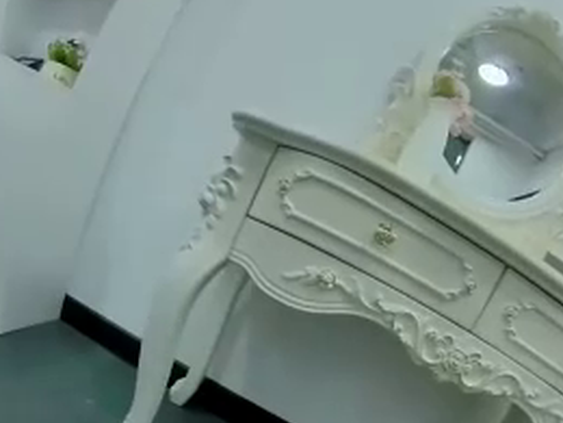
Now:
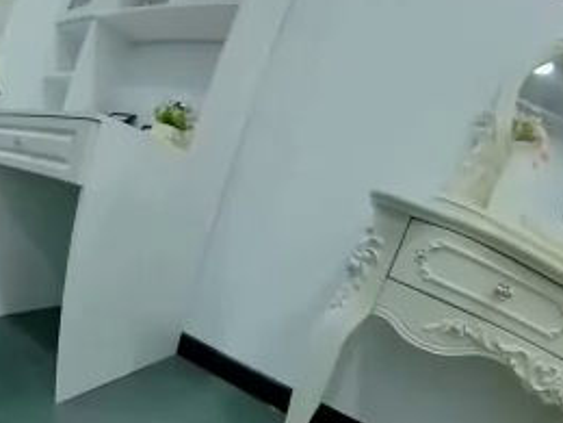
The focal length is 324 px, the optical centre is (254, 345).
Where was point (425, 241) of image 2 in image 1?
[290, 171]
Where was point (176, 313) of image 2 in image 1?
[59, 273]
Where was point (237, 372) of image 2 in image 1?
[116, 338]
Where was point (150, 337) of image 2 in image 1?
[25, 296]
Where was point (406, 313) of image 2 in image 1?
[264, 258]
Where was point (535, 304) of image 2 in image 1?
[429, 256]
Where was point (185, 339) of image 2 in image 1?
[68, 302]
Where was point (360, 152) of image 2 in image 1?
[264, 104]
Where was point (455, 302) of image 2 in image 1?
[324, 246]
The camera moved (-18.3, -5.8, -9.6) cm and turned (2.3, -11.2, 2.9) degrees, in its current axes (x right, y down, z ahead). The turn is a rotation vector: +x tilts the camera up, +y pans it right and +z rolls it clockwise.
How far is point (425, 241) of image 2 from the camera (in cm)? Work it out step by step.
Same point in image 1: (290, 171)
Lens distortion: too large to triangulate
Estimated depth ≈ 54.3 cm
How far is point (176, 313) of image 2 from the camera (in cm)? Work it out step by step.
Same point in image 1: (59, 273)
Lens distortion: too large to triangulate
Estimated depth ≈ 122.6 cm
